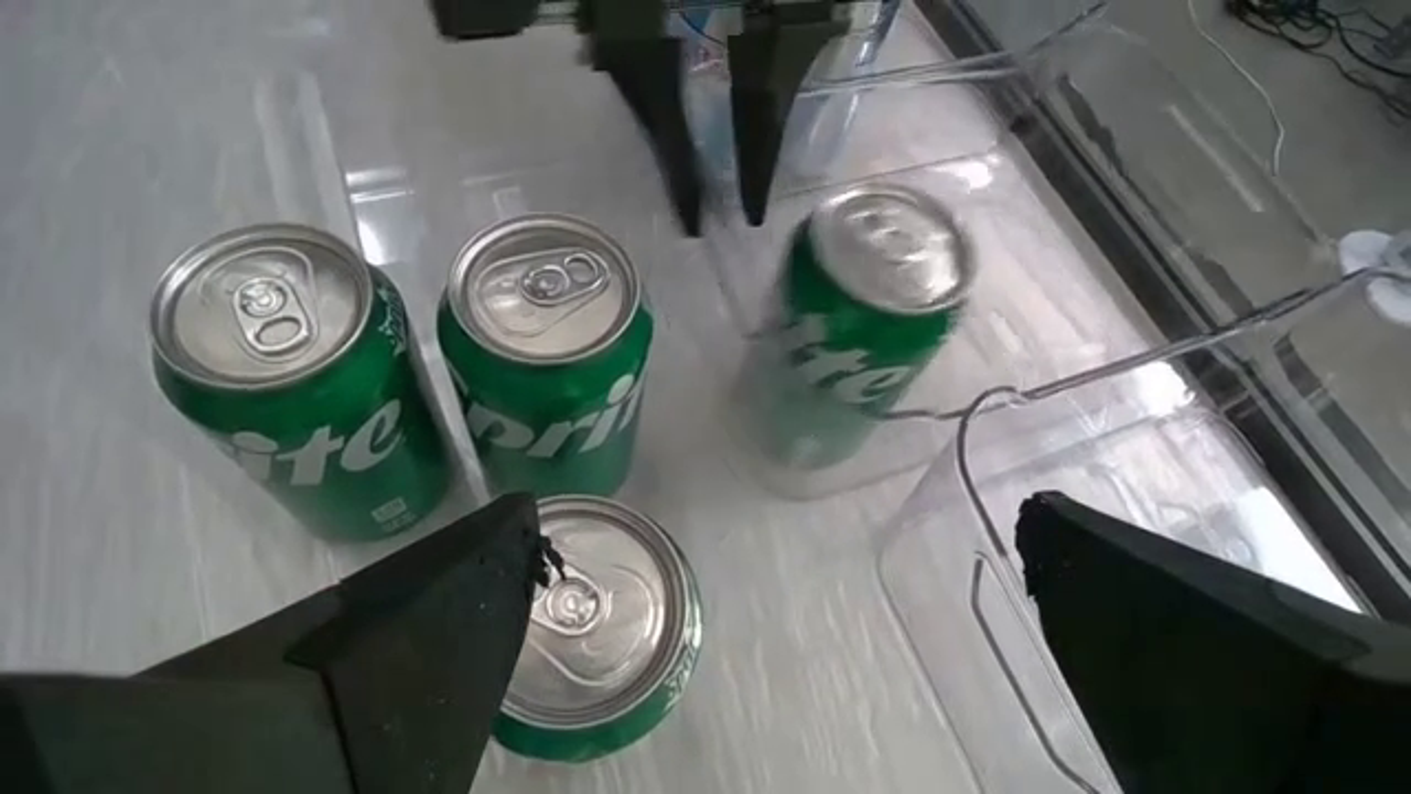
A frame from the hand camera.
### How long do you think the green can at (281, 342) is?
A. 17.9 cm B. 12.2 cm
B

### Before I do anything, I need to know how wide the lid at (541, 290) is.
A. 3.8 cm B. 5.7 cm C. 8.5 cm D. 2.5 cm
B

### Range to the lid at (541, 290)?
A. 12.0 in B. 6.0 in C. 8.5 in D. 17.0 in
C

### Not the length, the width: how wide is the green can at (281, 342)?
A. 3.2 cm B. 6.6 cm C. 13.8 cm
B

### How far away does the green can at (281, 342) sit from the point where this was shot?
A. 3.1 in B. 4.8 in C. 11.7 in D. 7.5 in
D

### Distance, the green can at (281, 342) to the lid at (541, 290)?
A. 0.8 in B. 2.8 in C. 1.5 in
B

